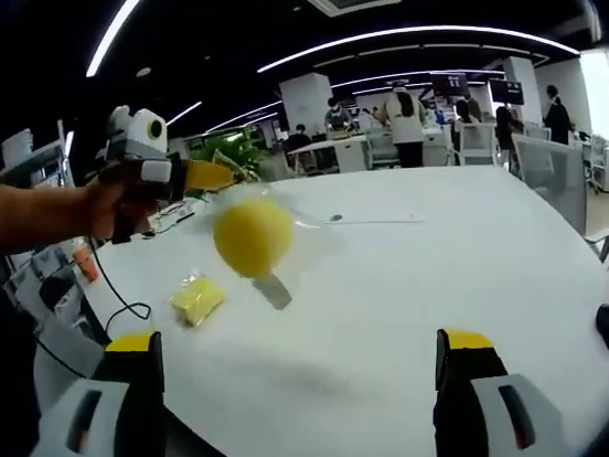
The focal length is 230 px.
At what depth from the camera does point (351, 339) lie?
283mm

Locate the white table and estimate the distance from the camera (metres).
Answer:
(408, 291), 0.334 metres

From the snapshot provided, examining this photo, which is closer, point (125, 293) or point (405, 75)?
point (125, 293)

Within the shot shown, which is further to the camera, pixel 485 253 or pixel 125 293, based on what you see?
pixel 125 293

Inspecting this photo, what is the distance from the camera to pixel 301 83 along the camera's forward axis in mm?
5010

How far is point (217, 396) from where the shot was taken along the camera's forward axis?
0.23 metres

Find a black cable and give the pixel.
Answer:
[124,306]

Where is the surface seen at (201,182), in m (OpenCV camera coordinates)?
(-0.101, -0.046, 0.210)

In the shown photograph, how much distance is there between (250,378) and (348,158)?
3.23m

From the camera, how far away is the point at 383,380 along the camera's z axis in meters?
0.21

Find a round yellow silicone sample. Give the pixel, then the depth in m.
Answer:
(253, 236), 0.208 m

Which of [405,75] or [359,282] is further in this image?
[405,75]

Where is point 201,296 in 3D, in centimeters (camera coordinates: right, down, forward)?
(-18.9, 12.4, 38.4)

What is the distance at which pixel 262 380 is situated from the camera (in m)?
0.25

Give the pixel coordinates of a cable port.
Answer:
[334, 218]

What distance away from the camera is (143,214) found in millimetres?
240

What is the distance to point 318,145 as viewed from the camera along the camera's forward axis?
3670 mm

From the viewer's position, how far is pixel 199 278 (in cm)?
43.7

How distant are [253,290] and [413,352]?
0.31 m

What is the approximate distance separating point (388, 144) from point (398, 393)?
3227 millimetres

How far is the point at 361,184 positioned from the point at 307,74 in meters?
5.38
